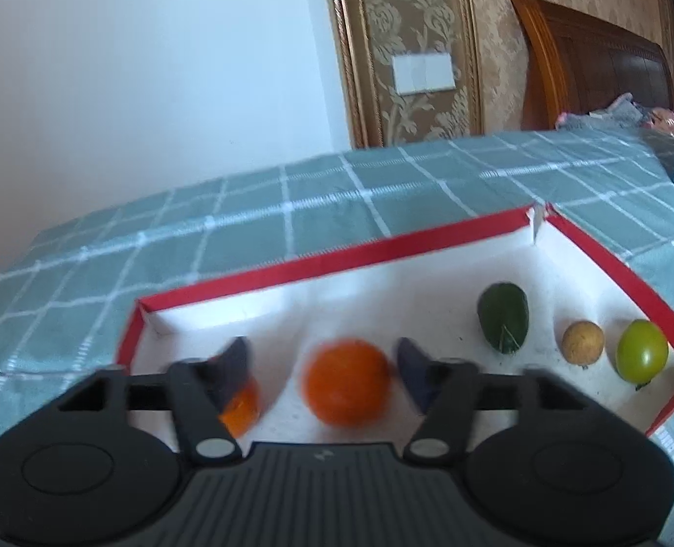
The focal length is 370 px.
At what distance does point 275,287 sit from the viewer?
0.241 metres

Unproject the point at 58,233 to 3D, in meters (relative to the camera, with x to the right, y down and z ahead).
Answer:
(-0.459, -0.061, 0.471)

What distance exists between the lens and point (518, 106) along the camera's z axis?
0.950m

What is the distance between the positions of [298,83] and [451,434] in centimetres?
79.0

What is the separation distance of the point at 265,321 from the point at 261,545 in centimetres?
20.3

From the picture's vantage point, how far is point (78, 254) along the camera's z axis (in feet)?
1.262

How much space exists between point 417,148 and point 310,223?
25.7 centimetres

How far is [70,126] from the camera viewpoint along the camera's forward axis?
0.548 meters

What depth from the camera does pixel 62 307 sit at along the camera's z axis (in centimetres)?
28.7

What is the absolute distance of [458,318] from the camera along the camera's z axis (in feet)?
0.718

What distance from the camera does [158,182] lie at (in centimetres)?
69.0

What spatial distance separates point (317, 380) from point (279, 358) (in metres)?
0.057

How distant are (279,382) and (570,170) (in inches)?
17.28

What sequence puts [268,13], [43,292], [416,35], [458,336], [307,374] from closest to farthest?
[307,374] < [458,336] < [43,292] < [268,13] < [416,35]

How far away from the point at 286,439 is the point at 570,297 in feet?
0.663

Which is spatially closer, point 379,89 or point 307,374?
point 307,374

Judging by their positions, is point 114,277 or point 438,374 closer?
point 438,374

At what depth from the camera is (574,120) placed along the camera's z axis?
0.815 meters

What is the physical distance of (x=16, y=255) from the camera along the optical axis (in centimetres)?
59.8

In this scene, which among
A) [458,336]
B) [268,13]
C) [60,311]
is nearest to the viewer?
[458,336]

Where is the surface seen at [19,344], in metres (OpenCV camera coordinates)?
(-0.299, 0.073, 0.242)

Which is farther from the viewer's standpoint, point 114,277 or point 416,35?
point 416,35

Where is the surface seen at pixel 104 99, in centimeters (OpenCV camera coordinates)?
(-46.2, -34.4, 55.7)
